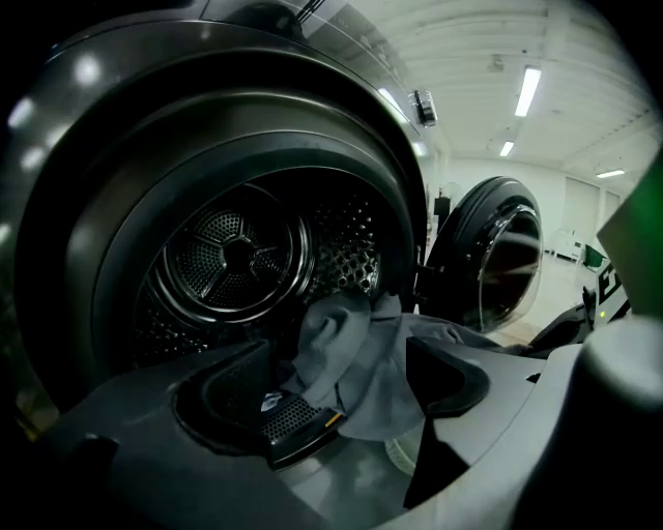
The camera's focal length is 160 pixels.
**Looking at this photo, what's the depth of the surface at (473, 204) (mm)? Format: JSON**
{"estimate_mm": 220}

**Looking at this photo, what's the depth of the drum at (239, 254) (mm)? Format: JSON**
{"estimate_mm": 469}

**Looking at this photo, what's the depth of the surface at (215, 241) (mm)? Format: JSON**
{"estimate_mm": 411}

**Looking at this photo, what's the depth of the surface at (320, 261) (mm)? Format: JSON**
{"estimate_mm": 606}

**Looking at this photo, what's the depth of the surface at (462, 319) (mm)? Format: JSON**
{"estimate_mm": 264}

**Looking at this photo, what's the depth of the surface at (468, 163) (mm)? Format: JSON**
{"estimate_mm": 3540}

